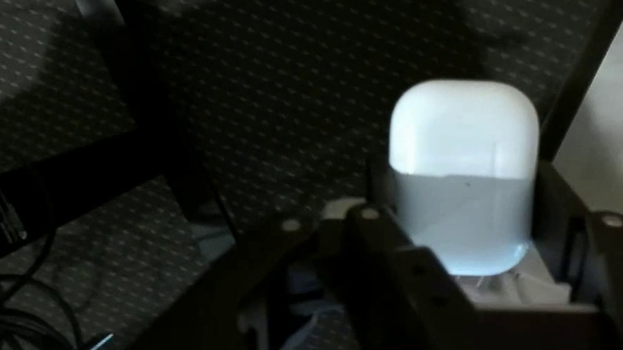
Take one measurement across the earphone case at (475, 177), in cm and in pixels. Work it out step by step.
Actual size ≈ 4.3 cm
Edges: (392, 174), (535, 180)
Apparent size = √((535 - 392)² + (180 - 174)²) = 143 px
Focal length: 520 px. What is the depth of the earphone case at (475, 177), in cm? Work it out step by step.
Depth = focal length · actual size / apparent size = 520 · 4.3 / 143 = 15.6 cm
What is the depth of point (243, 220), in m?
1.050
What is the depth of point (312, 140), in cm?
100.6
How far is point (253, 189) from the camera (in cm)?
103.5
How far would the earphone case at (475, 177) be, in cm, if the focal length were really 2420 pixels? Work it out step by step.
Depth = focal length · actual size / apparent size = 2420 · 4.3 / 143 = 72.8 cm
